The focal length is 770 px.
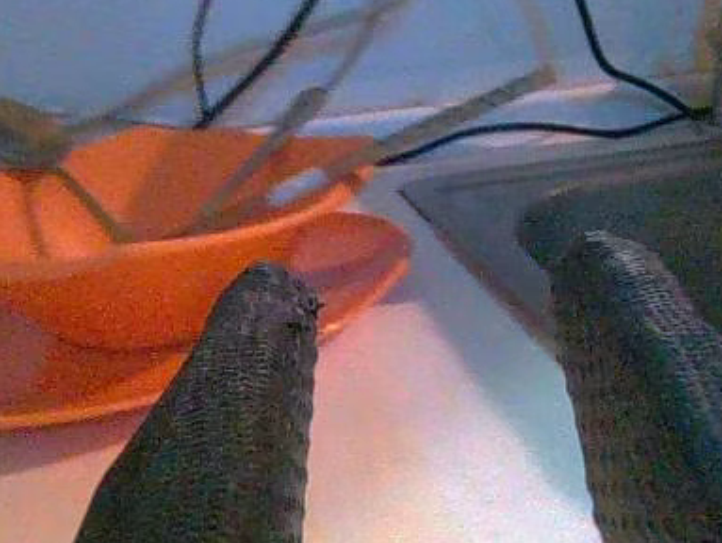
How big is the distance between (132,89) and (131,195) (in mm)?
131

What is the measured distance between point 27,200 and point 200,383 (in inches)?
13.07

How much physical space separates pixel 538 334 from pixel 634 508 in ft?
0.770

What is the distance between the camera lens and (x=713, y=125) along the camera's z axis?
1.837 feet

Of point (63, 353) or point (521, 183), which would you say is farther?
point (521, 183)

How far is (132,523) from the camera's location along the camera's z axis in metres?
0.062

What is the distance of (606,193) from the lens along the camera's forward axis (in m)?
0.495

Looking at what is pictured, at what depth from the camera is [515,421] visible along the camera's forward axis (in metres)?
0.252

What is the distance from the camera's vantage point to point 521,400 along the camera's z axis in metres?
0.264

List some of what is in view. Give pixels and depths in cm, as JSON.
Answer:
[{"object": "bowl", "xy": [131, 261], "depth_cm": 23.9}]

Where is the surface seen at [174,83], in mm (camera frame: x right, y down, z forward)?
(-121, -121, 495)

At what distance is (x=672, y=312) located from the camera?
79mm

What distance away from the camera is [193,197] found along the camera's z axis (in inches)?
15.32

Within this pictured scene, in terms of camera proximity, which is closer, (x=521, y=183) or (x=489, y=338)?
(x=489, y=338)

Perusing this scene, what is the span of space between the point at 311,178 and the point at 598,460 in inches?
9.15

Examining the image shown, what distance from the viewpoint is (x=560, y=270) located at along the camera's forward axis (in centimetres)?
10.0

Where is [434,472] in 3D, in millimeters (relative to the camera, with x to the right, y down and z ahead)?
(22, 60, 232)

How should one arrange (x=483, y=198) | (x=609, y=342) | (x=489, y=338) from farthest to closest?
(x=483, y=198), (x=489, y=338), (x=609, y=342)
